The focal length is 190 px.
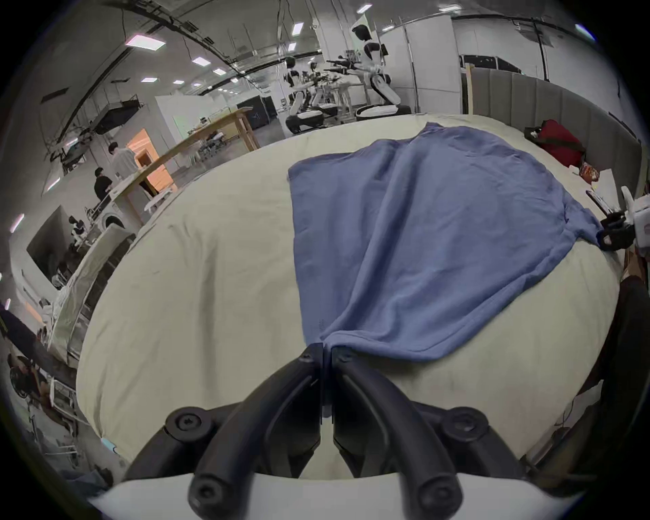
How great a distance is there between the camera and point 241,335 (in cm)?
17.6

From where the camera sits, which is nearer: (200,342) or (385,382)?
(385,382)

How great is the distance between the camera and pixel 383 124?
0.68 m

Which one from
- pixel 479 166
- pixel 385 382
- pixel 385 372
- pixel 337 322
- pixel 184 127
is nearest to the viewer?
pixel 385 382

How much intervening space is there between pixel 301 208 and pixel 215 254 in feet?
0.53

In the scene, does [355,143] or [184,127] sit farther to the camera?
[184,127]

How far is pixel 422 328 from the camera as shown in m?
0.13

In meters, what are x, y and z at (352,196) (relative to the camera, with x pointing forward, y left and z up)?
(0.287, -0.043, 0.101)

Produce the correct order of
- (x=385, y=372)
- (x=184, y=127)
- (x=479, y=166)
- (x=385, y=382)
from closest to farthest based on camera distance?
(x=385, y=382) → (x=385, y=372) → (x=479, y=166) → (x=184, y=127)

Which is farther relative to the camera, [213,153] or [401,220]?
[213,153]

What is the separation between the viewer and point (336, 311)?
170 millimetres

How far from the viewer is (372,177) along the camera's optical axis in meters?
0.30

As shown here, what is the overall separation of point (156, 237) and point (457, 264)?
74.0 centimetres

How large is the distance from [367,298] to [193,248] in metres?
0.34

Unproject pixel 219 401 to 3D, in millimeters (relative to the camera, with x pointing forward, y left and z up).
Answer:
(131, 99, -132)

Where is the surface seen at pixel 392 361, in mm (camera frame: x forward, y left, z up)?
(124, -50, -74)

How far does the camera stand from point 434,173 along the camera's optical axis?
287 mm

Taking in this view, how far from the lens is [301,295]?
0.632ft

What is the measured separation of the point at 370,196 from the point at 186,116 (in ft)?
25.75

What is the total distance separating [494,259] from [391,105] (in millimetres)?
2764

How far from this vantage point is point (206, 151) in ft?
15.54

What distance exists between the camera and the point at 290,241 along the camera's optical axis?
10.14 inches

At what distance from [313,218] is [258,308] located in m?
0.15
